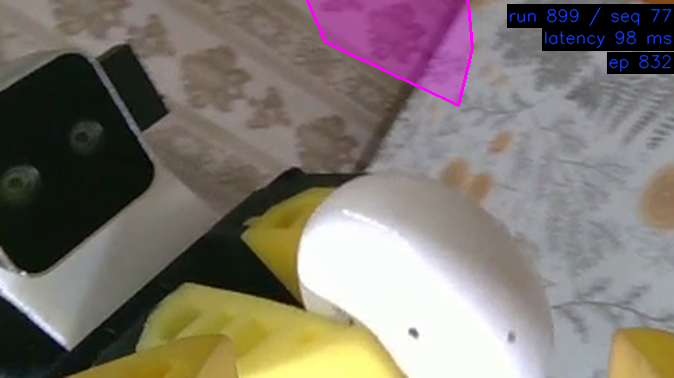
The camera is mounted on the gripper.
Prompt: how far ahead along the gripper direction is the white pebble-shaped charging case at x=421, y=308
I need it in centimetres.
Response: 2.0 cm

